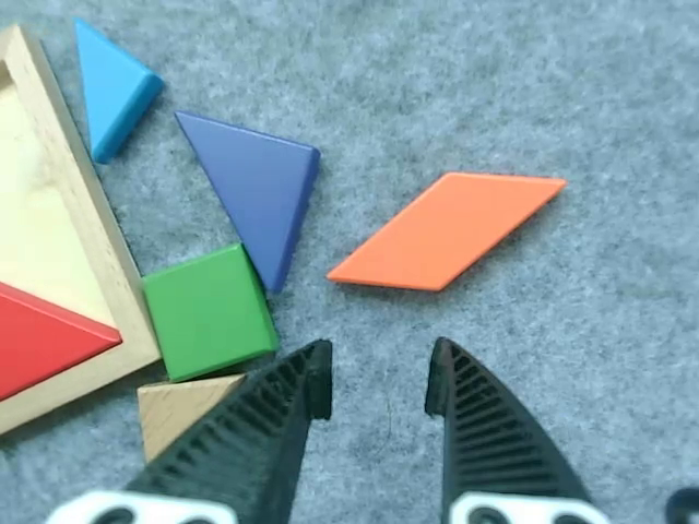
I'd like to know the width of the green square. Probably around 4 centimeters.
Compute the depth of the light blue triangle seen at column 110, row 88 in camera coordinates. The depth is 16 centimeters.
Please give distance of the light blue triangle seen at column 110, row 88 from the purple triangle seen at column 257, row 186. 6 centimeters
